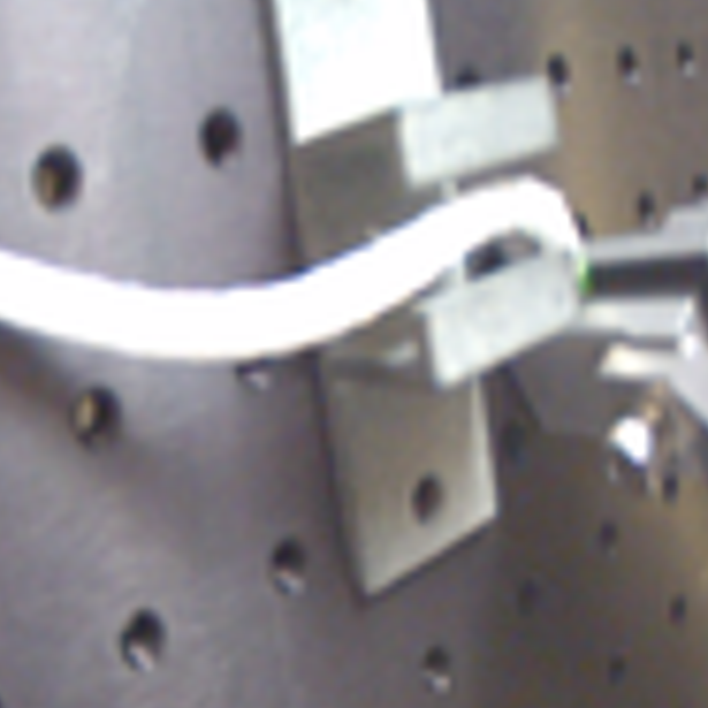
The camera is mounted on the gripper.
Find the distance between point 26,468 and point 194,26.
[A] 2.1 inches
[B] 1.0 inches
[A] 2.1 inches
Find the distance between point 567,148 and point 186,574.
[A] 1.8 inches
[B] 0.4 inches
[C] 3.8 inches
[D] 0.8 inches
[C] 3.8 inches
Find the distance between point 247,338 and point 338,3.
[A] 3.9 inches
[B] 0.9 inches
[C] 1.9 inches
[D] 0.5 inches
[C] 1.9 inches
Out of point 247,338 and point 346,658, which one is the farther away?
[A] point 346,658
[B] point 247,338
[A] point 346,658
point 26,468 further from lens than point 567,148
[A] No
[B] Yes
[A] No
